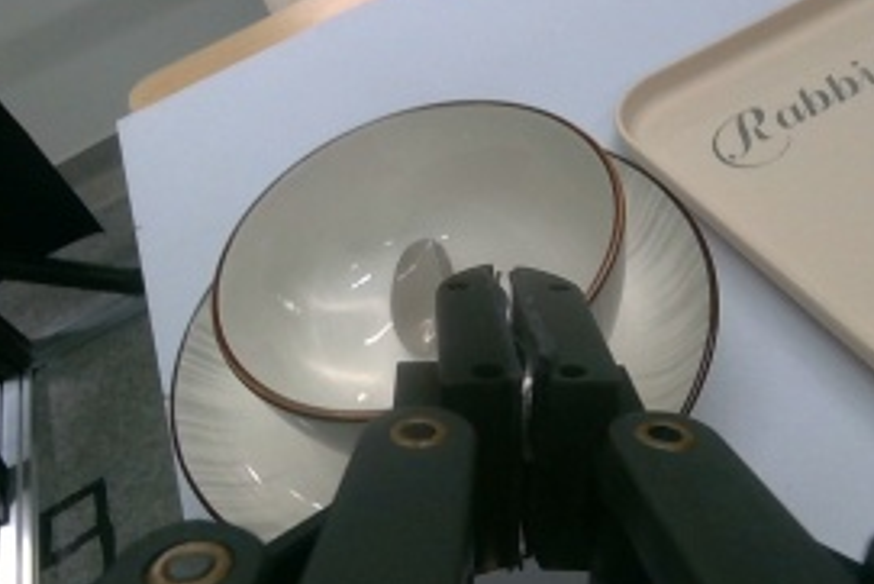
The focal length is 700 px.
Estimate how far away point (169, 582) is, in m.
0.06
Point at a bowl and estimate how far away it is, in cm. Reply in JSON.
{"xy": [462, 185], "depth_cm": 22.6}
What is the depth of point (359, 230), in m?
0.23
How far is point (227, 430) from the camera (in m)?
0.23
